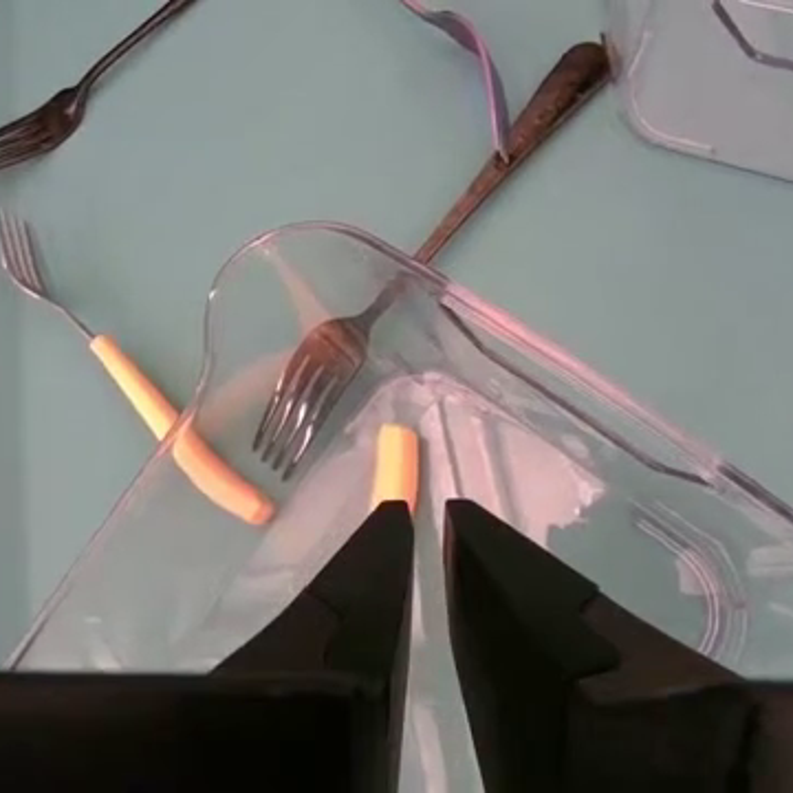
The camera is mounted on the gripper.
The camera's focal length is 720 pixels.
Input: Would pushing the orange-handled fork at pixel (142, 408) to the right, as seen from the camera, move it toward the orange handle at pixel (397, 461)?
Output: Yes.
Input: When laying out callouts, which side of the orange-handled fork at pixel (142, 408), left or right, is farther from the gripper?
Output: Left.
